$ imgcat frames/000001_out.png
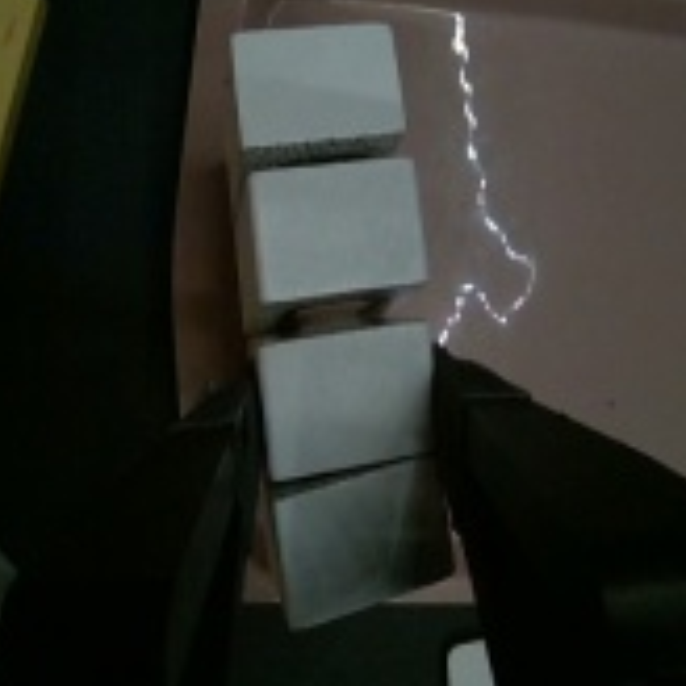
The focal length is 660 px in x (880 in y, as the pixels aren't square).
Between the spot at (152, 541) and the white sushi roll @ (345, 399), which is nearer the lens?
spot at (152, 541)

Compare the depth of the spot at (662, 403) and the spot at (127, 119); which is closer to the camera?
spot at (127, 119)

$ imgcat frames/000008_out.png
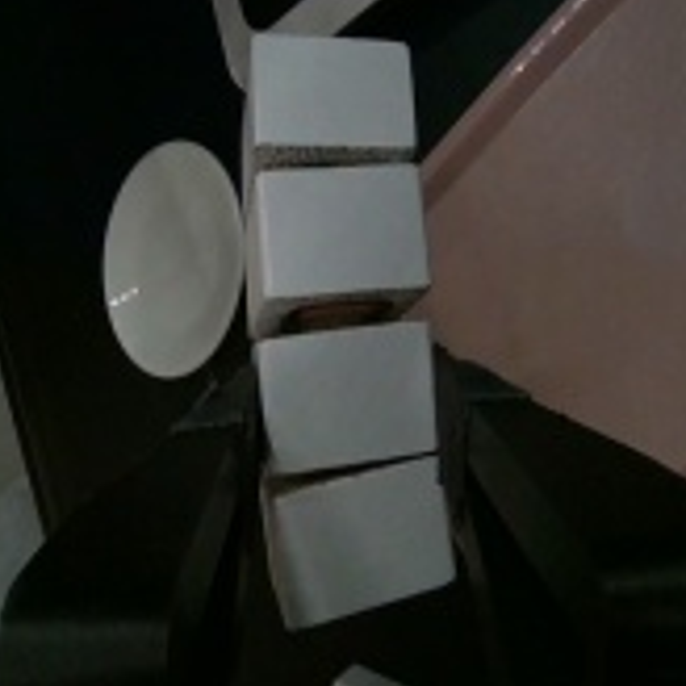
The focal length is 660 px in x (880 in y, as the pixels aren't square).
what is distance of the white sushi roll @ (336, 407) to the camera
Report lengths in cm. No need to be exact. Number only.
13

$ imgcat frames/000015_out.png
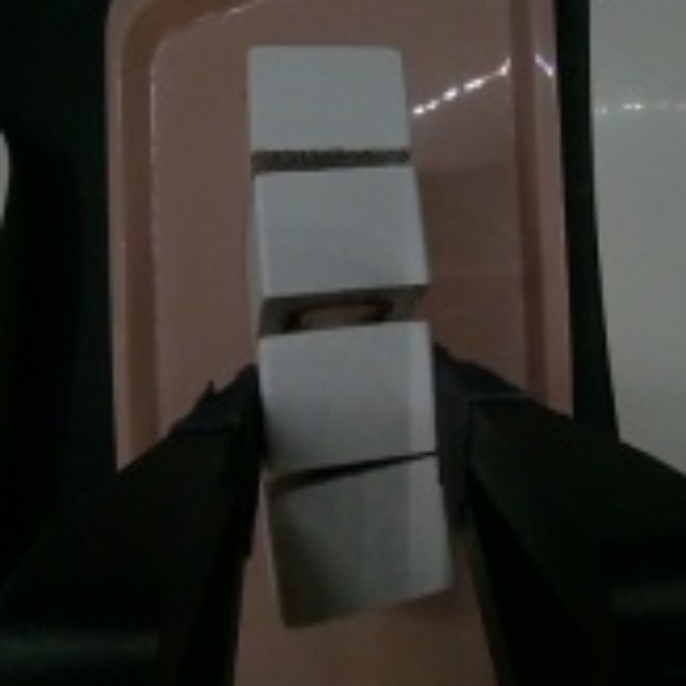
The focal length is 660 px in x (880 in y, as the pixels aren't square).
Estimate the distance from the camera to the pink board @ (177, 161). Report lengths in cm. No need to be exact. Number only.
24

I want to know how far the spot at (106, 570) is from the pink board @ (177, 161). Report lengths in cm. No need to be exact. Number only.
18

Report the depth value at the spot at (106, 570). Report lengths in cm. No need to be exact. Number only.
8

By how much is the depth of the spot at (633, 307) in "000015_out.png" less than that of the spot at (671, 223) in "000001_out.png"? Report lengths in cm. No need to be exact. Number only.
4

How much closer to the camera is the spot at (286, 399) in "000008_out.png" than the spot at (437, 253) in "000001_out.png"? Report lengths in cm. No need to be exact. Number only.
8

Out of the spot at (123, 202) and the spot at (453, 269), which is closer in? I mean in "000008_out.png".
spot at (453, 269)

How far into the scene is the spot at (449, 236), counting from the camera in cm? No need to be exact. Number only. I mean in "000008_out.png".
31

